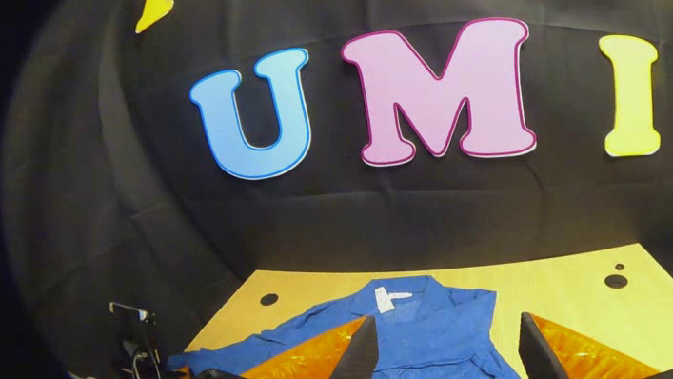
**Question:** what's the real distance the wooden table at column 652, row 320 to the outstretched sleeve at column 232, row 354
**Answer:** 0.878 m

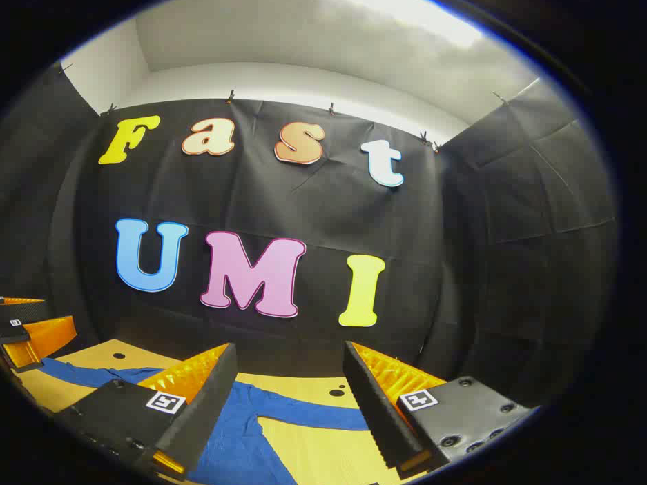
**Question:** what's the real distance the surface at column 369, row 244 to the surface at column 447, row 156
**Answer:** 0.773 m

